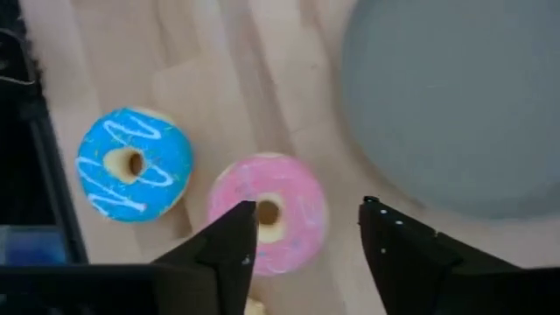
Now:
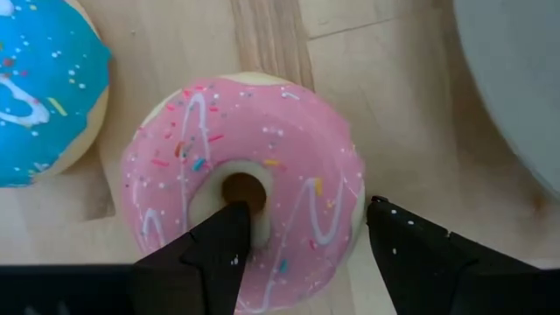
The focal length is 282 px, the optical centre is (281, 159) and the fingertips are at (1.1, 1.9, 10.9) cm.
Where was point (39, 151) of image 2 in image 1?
[167, 199]
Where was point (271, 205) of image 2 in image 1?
[282, 212]
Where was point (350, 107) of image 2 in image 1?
[313, 166]
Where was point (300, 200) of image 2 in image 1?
[296, 207]
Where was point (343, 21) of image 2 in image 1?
[305, 123]
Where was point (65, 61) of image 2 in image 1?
[180, 155]
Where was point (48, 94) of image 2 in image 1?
[174, 171]
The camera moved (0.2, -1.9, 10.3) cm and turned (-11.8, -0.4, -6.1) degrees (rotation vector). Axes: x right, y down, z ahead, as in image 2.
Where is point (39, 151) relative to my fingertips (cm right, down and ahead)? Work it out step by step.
Match in image 1: (167, 199)
Lens distortion: small
With the camera's turn undone = (167, 199) rotated by (11.8, 0.4, 6.1) degrees = (169, 129)
Shift in x = 169 − 39 = 130 px
Pixels from centre = 169 − 281 = -112 px
Depth = (focal length × move right − pixels from centre × move ahead) / shift = (282 × 0.2 − (-112) × 10.3) / 130 = (56.4 − (-1153.6)) / 130 = 1210 / 130 = 9.3 cm
Right of the camera = (x − centre x) × depth / focal length = (39 − 281) × 9.3 / 282 = -8.0 cm
Down from the camera = (y − centre y) × depth / focal length = (151 − 159) × 9.3 / 282 = -0.3 cm
From the fingertips = (right, down, depth) − fingertips = (-8.0, -0.3, 9.3) − (1.1, 1.9, 10.9) = (-9.1, -2.2, -1.6) cm
Would the fingertips close on that exact spot? no
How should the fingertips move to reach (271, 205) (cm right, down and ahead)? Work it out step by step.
Match in image 1: (282, 212)
Lens distortion: small
With the camera's turn undone = (282, 212) rotated by (11.8, 0.4, 6.1) degrees = (281, 153)
Shift in y = 153 − 205 = -52 px
Pixels from centre = 153 − 159 = -6 px
Depth = (focal length × move down − pixels from centre × move ahead) / shift = (282 × (-1.9) − (-6) × 10.3) / (-52) = (-535.8 − (-61.8)) / (-52) = -474 / (-52) = 9.1 cm
Right of the camera = (x − centre x) × depth / focal length = (271 − 281) × 9.1 / 282 = -0.3 cm
Down from the camera = (y − centre y) × depth / focal length = (205 − 159) × 9.1 / 282 = 1.5 cm
From the fingertips = (right, down, depth) − fingertips = (-0.3, 1.5, 9.1) − (1.1, 1.9, 10.9) = (-1.4, -0.4, -1.8) cm
Would the fingertips close on that exact spot? yes
